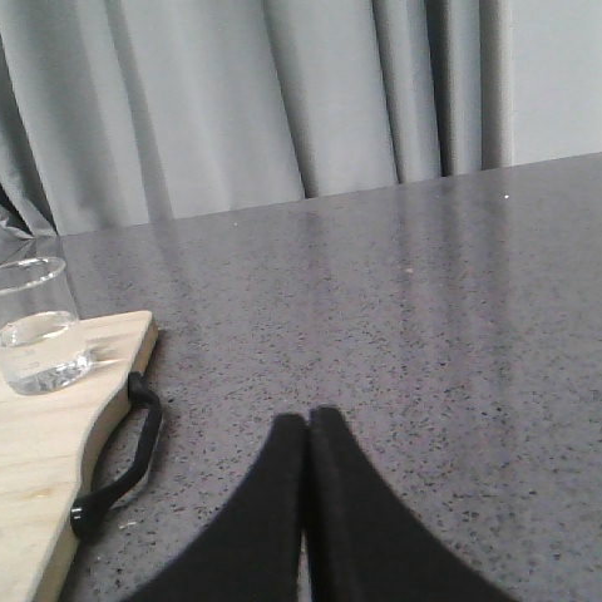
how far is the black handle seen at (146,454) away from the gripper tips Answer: Roughly 6.9 inches
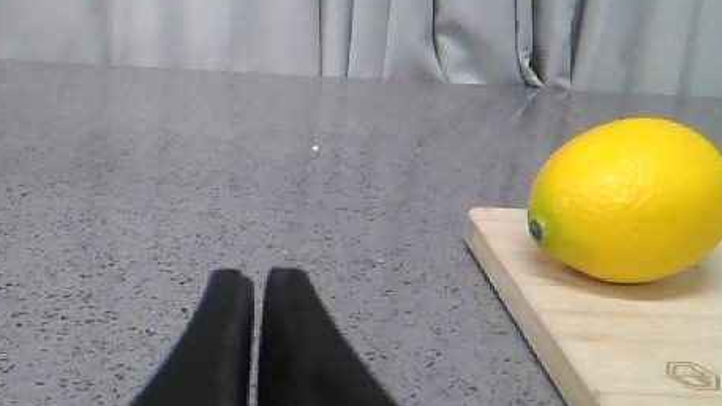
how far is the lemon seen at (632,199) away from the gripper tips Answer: Roughly 9.3 inches
